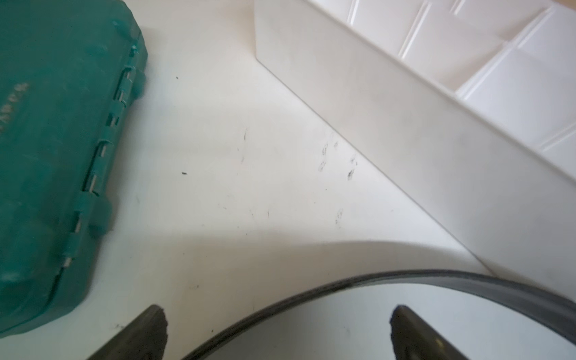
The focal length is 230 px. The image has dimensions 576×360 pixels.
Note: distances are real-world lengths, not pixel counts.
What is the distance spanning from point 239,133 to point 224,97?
0.153 feet

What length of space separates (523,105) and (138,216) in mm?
282

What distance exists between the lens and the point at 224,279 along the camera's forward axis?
0.483ft

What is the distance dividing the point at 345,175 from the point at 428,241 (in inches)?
2.98

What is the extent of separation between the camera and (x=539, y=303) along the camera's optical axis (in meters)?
0.143

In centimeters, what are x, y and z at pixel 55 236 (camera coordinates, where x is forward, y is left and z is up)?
(11.3, 12.1, -2.7)

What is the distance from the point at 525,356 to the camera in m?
0.141

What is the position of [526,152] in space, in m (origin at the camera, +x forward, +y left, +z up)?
(0.114, -0.115, 0.012)

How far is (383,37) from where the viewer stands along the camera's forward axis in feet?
0.703

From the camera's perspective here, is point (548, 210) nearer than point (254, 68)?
Yes

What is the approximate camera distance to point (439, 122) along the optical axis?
0.450 feet

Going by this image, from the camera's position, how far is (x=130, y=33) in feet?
0.631

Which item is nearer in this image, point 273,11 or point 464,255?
point 464,255

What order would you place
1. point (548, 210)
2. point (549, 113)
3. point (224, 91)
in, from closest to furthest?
point (548, 210) < point (549, 113) < point (224, 91)

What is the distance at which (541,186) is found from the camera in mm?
117

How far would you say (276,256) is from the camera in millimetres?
157

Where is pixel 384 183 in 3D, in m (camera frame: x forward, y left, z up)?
(0.193, -0.080, -0.003)

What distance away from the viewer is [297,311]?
0.465 feet

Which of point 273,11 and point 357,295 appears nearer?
point 357,295

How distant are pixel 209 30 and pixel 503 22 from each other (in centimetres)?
28.9

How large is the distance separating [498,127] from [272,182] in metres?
0.137

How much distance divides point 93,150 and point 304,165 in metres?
0.150

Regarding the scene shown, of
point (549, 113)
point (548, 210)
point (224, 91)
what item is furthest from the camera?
point (224, 91)
